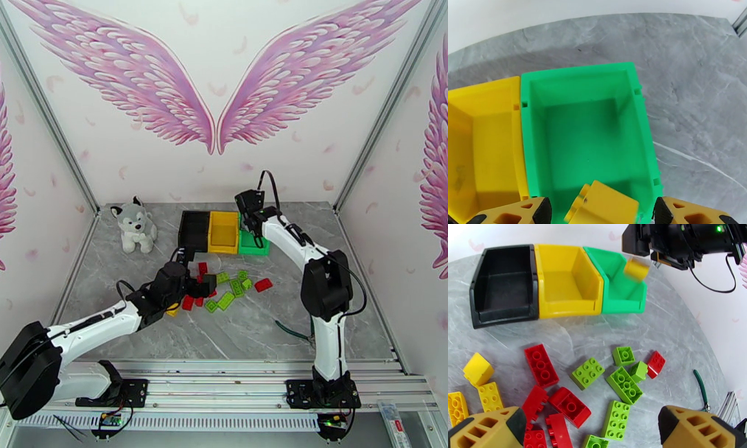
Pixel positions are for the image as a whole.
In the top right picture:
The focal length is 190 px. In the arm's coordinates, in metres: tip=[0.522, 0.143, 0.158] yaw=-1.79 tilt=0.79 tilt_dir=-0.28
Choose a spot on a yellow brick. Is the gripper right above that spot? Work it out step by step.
Yellow brick: pixel (603, 213)
Where the gripper would land: (601, 197)
Offset right in the image ≈ 0.000 m
Offset up in the image ≈ -0.011 m
Image right, in the arm's axes = (cos(yaw), sin(yaw)) = (cos(-1.79), sin(-1.79)) = (-0.217, -0.976)
Image up, in the arm's axes = (-sin(yaw), cos(yaw)) = (0.976, -0.217)
Move = offset right × image right + offset up × image up = 0.000 × (-0.217, -0.976) + (-0.011) × (0.976, -0.217) = (-0.011, 0.002) m
New position = tip + move = (0.522, 0.143) + (-0.011, 0.002) = (0.511, 0.145) m
Distance to move = √((-0.011)² + 0.002²) = 0.011 m
Lined up (within 0.02 m)? 0.011 < 0.02, so yes
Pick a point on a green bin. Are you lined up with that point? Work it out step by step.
Green bin: pixel (643, 123)
Where the gripper would land: (601, 197)
Offset right in the image ≈ 0.042 m
Offset up in the image ≈ 0.064 m
Image right, in the arm's axes = (cos(yaw), sin(yaw)) = (cos(-1.79), sin(-1.79)) = (-0.217, -0.976)
Image up, in the arm's axes = (-sin(yaw), cos(yaw)) = (0.976, -0.217)
Move = offset right × image right + offset up × image up = 0.042 × (-0.217, -0.976) + 0.064 × (0.976, -0.217) = (0.053, -0.055) m
New position = tip + move = (0.522, 0.143) + (0.053, -0.055) = (0.575, 0.088) m
Distance to move = √(0.053² + (-0.055)²) = 0.076 m
Lined up (within 0.02 m)? 0.076 ≥ 0.02, so no
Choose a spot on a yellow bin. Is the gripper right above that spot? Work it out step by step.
Yellow bin: pixel (478, 154)
Where the gripper would land: (601, 197)
Offset right in the image ≈ -0.170 m
Offset up in the image ≈ 0.030 m
Image right, in the arm's axes = (cos(yaw), sin(yaw)) = (cos(-1.79), sin(-1.79)) = (-0.217, -0.976)
Image up, in the arm's axes = (-sin(yaw), cos(yaw)) = (0.976, -0.217)
Move = offset right × image right + offset up × image up = -0.170 × (-0.217, -0.976) + 0.030 × (0.976, -0.217) = (0.066, 0.159) m
New position = tip + move = (0.522, 0.143) + (0.066, 0.159) = (0.588, 0.302) m
Distance to move = √(0.066² + 0.159²) = 0.172 m
Lined up (within 0.02 m)? 0.172 ≥ 0.02, so no
